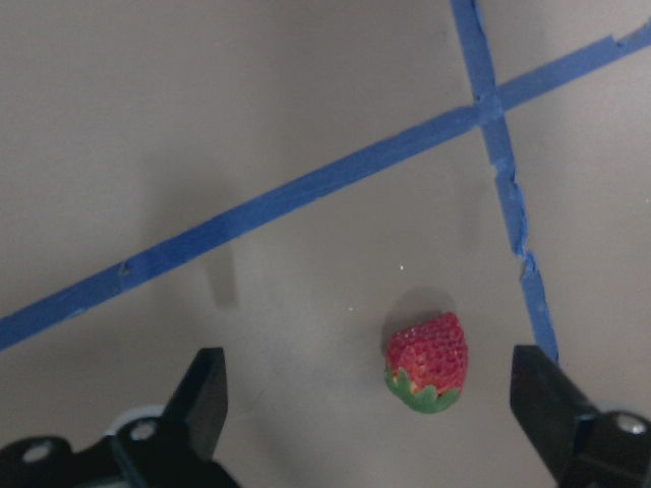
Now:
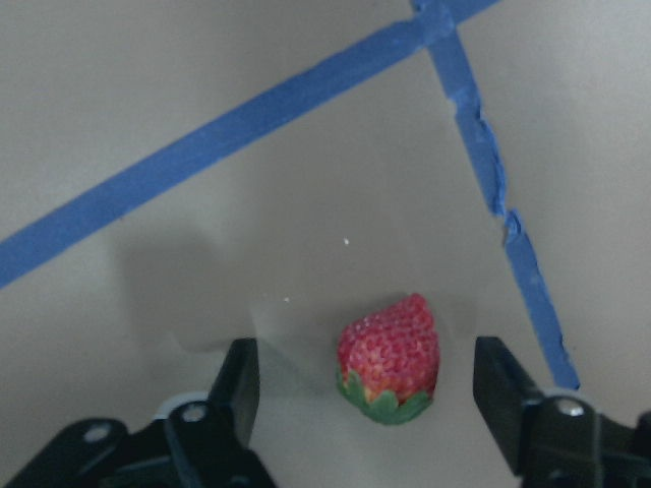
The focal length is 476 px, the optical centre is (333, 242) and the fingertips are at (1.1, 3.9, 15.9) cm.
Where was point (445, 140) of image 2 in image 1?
[485, 196]
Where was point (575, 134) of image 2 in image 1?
[584, 198]
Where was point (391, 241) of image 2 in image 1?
[435, 270]
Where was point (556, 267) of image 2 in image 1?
[559, 300]
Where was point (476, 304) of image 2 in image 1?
[495, 324]
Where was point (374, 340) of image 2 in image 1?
[421, 346]
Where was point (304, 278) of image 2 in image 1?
[366, 293]
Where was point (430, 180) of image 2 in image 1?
[470, 225]
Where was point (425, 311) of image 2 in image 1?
[458, 327]
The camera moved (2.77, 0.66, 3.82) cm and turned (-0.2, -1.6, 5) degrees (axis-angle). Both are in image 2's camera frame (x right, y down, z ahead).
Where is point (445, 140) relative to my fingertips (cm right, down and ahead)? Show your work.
In image 1: (485, 196)
Lens distortion: small
Without the rotation = (485, 196) rotated by (0.2, 1.6, -5) degrees = (495, 180)
Disparity in x = 495 - 445 = 50 px
Pixels from centre = 495 - 333 = 162 px
Depth = (focal length * move right - pixels from centre * move ahead) / disparity = (476 * 2.77 - 162 * 3.82) / 50 = (1318.52 - 618.84) / 50 = 699.68 / 50 = 14.0 cm
Right of the camera = (x - centre x) * depth / focal length = (445 - 333) * 14.0 / 476 = 3.3 cm
Down from the camera = (y - centre y) * depth / focal length = (140 - 242) * 14.0 / 476 = -3.0 cm
Offset = (right, down, depth) - fingertips = (3.3, -3.0, 14.0) - (1.1, 3.9, 15.9) = (2.2, -6.9, -1.9) cm
Would the fingertips close on that exact spot? no
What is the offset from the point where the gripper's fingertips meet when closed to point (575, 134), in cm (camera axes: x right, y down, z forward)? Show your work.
In image 1: (584, 198)
Lens distortion: small
Without the rotation = (584, 198) rotated by (0.2, 1.6, -5) degrees = (596, 173)
Disparity in y = 173 - 134 = 39 px
Pixels from centre = 173 - 242 = -69 px
Depth = (focal length * move down - pixels from centre * move ahead) / disparity = (476 * 0.66 - (-69) * 3.82) / 39 = (314.16 - (-263.58)) / 39 = 577.74 / 39 = 14.8 cm
Right of the camera = (x - centre x) * depth / focal length = (575 - 333) * 14.8 / 476 = 7.5 cm
Down from the camera = (y - centre y) * depth / focal length = (134 - 242) * 14.8 / 476 = -3.4 cm
Offset = (right, down, depth) - fingertips = (7.5, -3.4, 14.8) - (1.1, 3.9, 15.9) = (6.4, -7.3, -1.1) cm
Would the fingertips close on that exact spot? no
